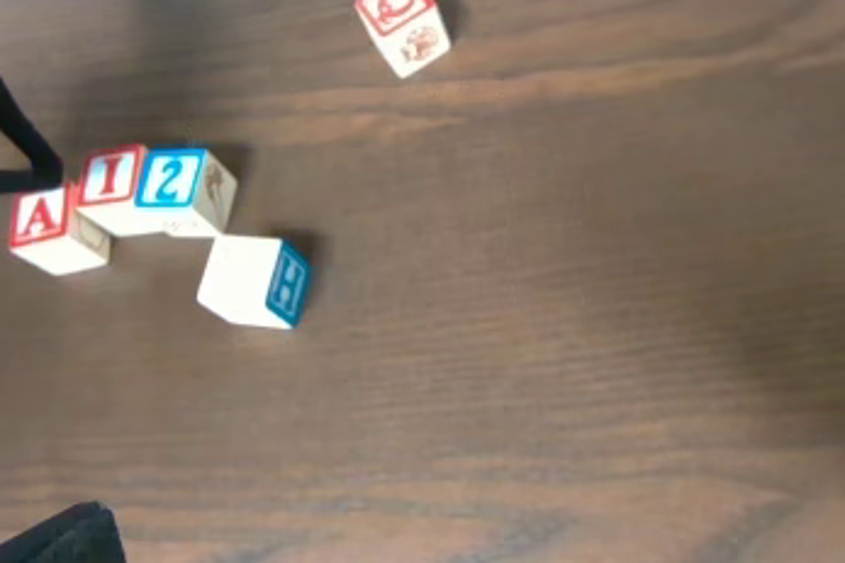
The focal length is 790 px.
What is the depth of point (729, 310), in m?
0.307
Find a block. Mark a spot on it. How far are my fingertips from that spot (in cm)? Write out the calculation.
Where the fingertips would meet: at (495, 562), depth ≈ 9.5 cm
Block: at (252, 291), depth ≈ 31.6 cm
Forward = object depth − fingertip depth = 31.6 − 9.5 = 22.1 cm
Right of the fingertips ≈ -9.8 cm
Down from the fingertips ≈ -2.7 cm
Distance = √(forward² + right² + down²) = √(22.1² + (-9.8)² + (-2.7)²) = 24.3 cm
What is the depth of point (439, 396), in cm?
31.7
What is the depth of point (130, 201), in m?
0.347
